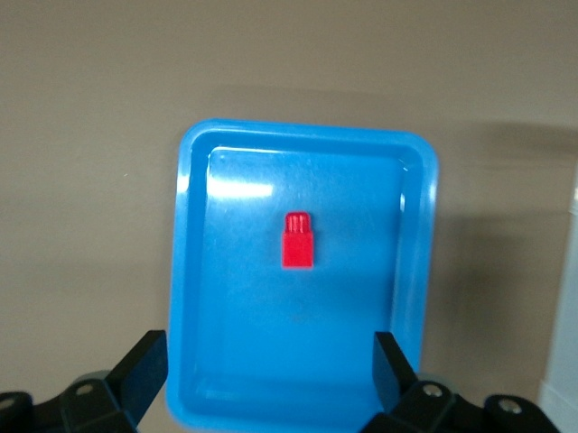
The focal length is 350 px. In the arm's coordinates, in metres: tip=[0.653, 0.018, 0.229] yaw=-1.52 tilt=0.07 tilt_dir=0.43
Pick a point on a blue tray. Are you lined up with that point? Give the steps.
Blue tray: at (272, 340)
Where the gripper would land: (288, 272)
Gap right in the picture ≈ -0.020 m
Gap up in the picture ≈ -0.078 m
Picture right, in the arm's axes = (cos(yaw), sin(yaw)) = (cos(-1.52), sin(-1.52)) = (0.051, -0.999)
Picture up, in the arm's axes = (-sin(yaw), cos(yaw)) = (0.999, 0.051)
Move = gap right × picture right + gap up × picture up = -0.020 × (0.051, -0.999) + (-0.078) × (0.999, 0.051) = (-0.079, 0.016) m
Target = tip + move = (0.653, 0.018) + (-0.079, 0.016) = (0.574, 0.034) m
Length of the move = √((-0.079)² + 0.016²) = 0.081 m
Lined up (within 0.02 m)? 0.081 ≥ 0.02, so no
